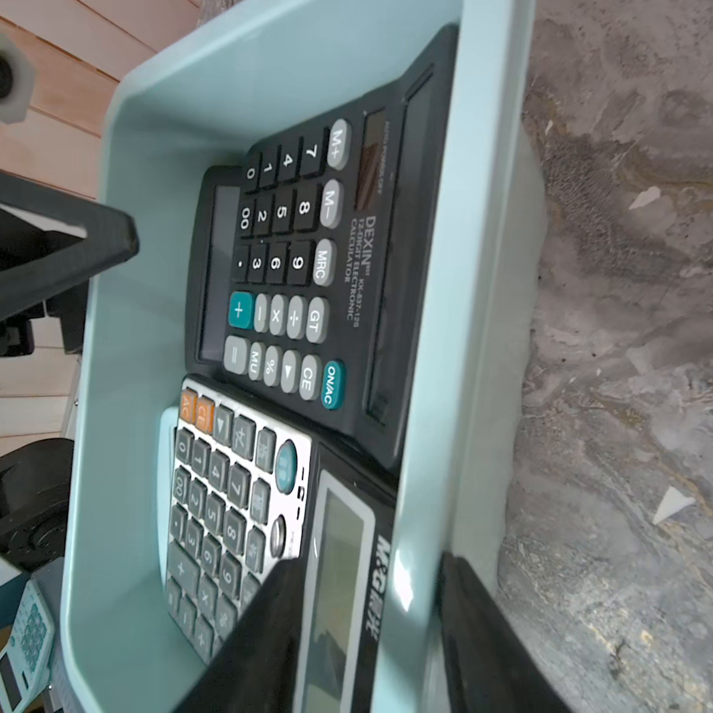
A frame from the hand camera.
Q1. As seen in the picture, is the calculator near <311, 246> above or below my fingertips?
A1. The calculator near <311, 246> appears above the fingertips in the picture.

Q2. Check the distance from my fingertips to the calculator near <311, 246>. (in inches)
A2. I'd put it at 4.5 inches.

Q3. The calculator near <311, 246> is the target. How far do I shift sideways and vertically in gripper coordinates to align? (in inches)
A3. It's 1.0 inches to the left and 2.0 inches up.

